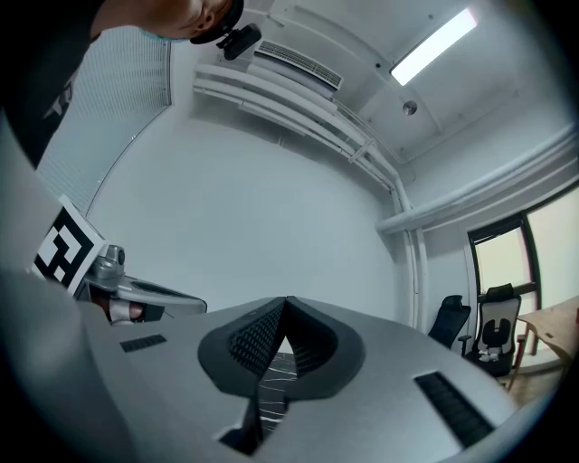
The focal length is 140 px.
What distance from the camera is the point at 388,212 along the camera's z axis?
6.780 ft

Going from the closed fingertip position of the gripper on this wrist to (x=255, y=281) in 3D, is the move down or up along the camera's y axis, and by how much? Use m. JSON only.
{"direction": "down", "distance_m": 0.326}

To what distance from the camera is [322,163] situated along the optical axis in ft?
5.648

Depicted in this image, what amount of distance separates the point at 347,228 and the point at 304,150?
1143 millimetres

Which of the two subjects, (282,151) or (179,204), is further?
(282,151)

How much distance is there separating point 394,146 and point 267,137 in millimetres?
2165

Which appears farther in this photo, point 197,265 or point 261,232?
point 261,232

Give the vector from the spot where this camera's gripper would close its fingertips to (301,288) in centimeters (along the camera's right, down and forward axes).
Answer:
(11.2, 44.1, 98.0)

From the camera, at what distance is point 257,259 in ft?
3.288

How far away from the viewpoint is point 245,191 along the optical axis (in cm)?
112.3

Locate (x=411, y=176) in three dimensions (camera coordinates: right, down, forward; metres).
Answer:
(2.004, -0.875, 1.717)

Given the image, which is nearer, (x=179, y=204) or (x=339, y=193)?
(x=179, y=204)

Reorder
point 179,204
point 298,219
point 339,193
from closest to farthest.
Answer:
point 179,204
point 298,219
point 339,193

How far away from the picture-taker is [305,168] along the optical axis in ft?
5.033

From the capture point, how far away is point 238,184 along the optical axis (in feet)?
3.646

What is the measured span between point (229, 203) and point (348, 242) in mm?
1297

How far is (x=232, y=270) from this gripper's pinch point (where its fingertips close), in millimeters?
916

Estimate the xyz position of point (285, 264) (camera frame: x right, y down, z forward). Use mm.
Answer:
(-31, 281, 1088)

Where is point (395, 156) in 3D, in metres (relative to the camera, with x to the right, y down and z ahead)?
(1.795, -1.232, 1.792)

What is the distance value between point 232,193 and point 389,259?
229.7 cm

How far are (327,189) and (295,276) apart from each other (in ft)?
3.593

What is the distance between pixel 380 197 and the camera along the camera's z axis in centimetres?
223.6

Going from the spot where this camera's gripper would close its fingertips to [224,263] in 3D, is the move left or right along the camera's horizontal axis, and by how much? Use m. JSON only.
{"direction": "left", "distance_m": 0.445}

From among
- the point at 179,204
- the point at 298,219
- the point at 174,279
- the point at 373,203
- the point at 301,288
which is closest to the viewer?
the point at 174,279

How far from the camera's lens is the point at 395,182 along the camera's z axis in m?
1.706

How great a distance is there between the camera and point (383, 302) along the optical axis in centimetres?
151.1

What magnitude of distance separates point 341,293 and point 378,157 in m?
1.794
